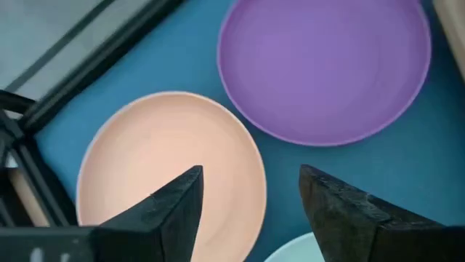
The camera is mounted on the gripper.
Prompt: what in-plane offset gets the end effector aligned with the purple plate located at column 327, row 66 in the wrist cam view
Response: You'd go 8.3 cm to the right and 3.7 cm up.

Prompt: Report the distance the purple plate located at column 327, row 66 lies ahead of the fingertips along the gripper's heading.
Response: The purple plate located at column 327, row 66: 15.0 cm.

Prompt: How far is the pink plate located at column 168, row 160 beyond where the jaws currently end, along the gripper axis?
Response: Close to 13.4 cm.

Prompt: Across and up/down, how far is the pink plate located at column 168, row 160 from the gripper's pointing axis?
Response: The alignment correction needed for the pink plate located at column 168, row 160 in the gripper frame is 8.3 cm to the left and 6.0 cm down.

